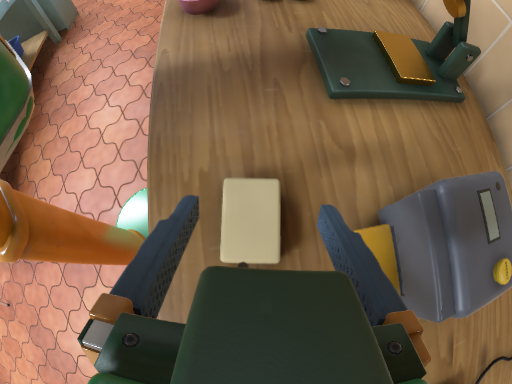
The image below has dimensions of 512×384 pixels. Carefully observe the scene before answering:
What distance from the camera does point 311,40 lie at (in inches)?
12.23

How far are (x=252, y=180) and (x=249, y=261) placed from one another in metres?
0.075

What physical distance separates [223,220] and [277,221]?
1.93 inches

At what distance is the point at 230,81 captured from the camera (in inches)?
12.00

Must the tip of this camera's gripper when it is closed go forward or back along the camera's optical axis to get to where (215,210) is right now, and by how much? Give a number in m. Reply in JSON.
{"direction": "forward", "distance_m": 0.091}

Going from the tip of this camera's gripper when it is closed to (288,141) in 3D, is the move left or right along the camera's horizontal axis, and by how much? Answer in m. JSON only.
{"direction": "right", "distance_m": 0.035}

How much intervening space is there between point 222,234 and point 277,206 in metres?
0.056

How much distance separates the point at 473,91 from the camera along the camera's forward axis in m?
0.328

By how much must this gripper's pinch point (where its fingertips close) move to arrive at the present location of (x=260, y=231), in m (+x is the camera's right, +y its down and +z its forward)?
(0.002, 0.022, 0.056)

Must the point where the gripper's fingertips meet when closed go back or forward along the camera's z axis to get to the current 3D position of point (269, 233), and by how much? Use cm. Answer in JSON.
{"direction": "forward", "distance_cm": 5.6}

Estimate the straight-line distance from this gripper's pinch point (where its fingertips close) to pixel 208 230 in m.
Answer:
0.103

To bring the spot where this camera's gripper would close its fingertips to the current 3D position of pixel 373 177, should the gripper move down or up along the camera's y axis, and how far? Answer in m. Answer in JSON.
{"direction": "up", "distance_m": 0.030}

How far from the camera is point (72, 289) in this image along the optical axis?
0.982 metres

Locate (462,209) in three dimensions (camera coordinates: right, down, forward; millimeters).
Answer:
(177, 15, 165)

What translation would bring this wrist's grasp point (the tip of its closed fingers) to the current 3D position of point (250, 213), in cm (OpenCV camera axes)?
(-0.7, 0.6, 6.0)

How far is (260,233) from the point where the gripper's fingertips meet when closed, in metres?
0.061

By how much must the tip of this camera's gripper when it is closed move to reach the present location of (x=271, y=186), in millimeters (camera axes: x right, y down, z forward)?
(12, -18, 68)

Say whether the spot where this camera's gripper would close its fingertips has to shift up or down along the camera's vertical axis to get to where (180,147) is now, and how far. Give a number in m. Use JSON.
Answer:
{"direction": "up", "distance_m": 0.064}

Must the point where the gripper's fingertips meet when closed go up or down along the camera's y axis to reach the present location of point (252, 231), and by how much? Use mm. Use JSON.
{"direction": "down", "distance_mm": 22}

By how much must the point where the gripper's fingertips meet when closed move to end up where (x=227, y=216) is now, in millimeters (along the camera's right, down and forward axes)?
(-28, 9, 59)
